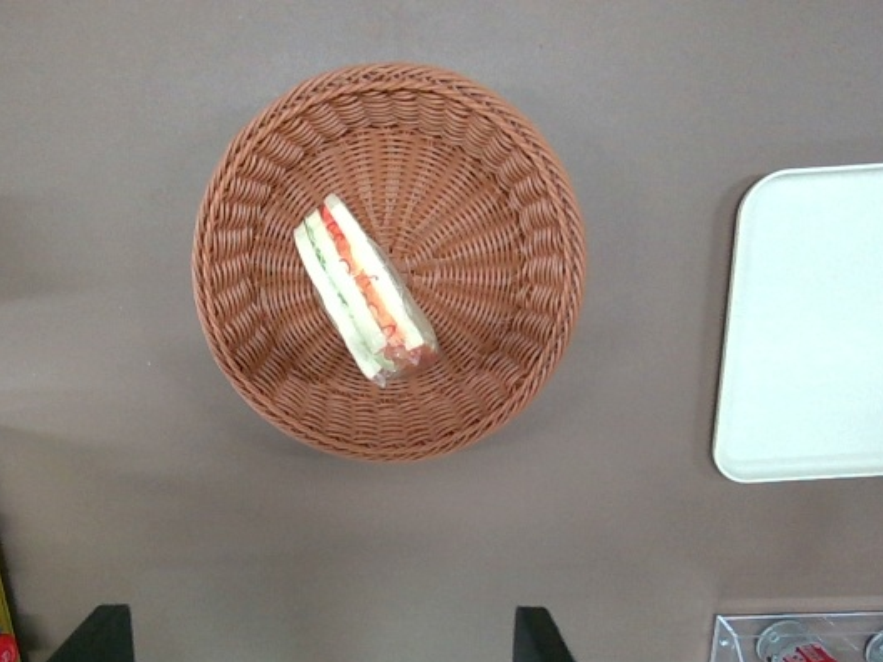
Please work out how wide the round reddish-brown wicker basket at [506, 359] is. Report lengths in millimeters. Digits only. 290
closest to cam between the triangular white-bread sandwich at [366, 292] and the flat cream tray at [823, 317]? triangular white-bread sandwich
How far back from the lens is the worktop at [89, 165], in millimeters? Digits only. 512
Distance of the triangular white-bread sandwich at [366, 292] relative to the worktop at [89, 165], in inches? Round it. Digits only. 10
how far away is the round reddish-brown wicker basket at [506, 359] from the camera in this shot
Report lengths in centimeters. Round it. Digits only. 53
